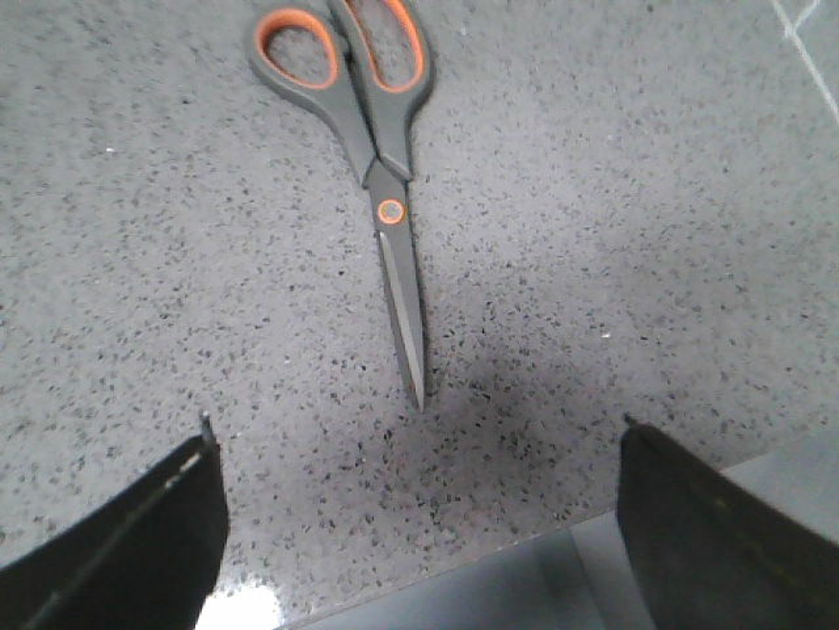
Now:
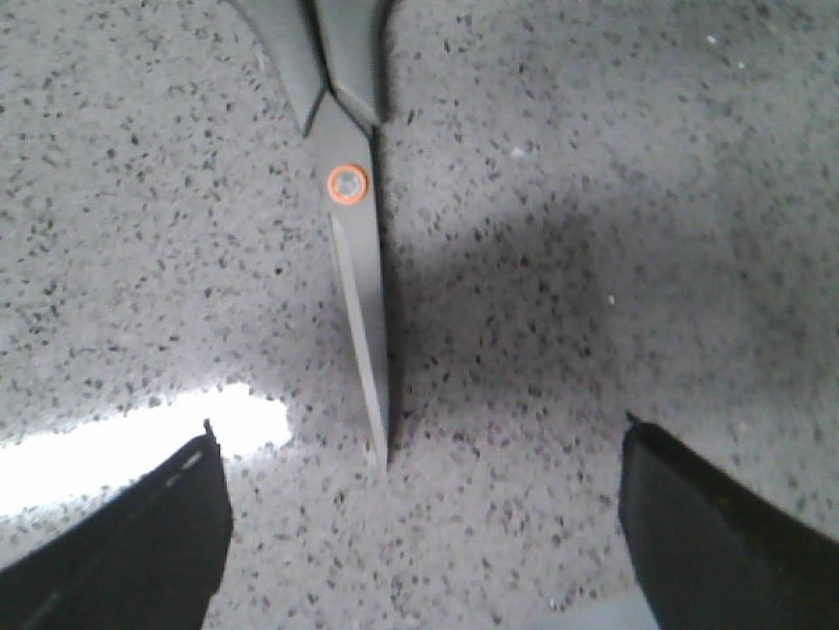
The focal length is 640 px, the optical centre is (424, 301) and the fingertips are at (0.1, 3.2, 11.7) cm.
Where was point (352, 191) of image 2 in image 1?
[394, 215]
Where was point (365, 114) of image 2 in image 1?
[401, 172]
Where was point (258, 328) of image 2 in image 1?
[327, 312]
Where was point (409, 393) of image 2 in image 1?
[435, 355]
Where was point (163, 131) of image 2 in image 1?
[265, 186]
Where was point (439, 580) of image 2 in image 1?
[467, 498]
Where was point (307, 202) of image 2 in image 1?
[360, 229]
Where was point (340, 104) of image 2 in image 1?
[385, 166]
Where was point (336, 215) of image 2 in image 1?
[384, 232]
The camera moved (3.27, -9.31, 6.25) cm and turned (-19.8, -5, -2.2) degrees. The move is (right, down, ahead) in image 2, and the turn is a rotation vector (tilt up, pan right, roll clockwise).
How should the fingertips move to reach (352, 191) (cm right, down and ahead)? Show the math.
In image 1: (394, 215)
Lens distortion: small
With the camera's turn undone = (394, 215) rotated by (19.8, 5, 2.2) degrees = (459, -32)
Disparity in y = -32 - 191 = -223 px
Pixels from centre = -32 - 301 = -333 px
Depth = (focal length × move down - pixels from centre × move ahead) / disparity = (640 × (-9.31) - (-333) × 6.25) / (-223) = (-5958.4 - (-2081.25)) / (-223) = -3877.15 / (-223) = 17.4 cm
Right of the camera = (x - centre x) × depth / focal length = (352 - 424) × 17.4 / 640 = -2.0 cm
Down from the camera = (y - centre y) × depth / focal length = (191 - 301) × 17.4 / 640 = -3.0 cm
From the fingertips = (right, down, depth) - fingertips = (-2.0, -3.0, 17.4) - (0.1, 3.2, 11.7) = (-2.1, -6.2, 5.7) cm
Would the fingertips close on that exact spot? no
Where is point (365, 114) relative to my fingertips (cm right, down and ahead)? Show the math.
In image 1: (401, 172)
Lens distortion: small
With the camera's turn undone = (401, 172) rotated by (19.8, 5, 2.2) degrees = (469, -87)
Disparity in y = -87 - 114 = -201 px
Pixels from centre = -87 - 301 = -388 px
Depth = (focal length × move down - pixels from centre × move ahead) / disparity = (640 × (-9.31) - (-388) × 6.25) / (-201) = (-5958.4 - (-2425)) / (-201) = -3533.4 / (-201) = 17.6 cm
Right of the camera = (x - centre x) × depth / focal length = (365 - 424) × 17.6 / 640 = -1.6 cm
Down from the camera = (y - centre y) × depth / focal length = (114 - 301) × 17.6 / 640 = -5.1 cm
From the fingertips = (right, down, depth) - fingertips = (-1.6, -5.1, 17.6) - (0.1, 3.2, 11.7) = (-1.7, -8.3, 5.9) cm
Would the fingertips close on that exact spot? no
